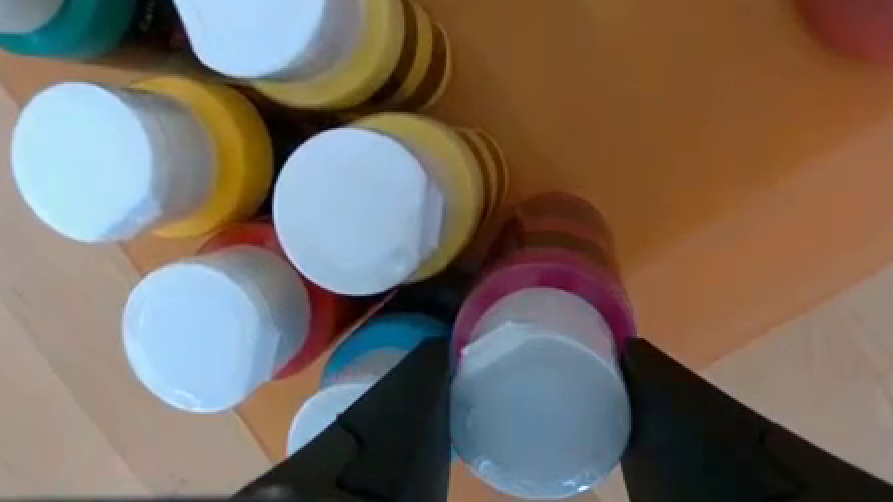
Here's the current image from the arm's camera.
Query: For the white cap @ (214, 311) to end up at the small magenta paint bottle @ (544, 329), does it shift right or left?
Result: Right
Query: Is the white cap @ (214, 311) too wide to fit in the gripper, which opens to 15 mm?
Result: Yep
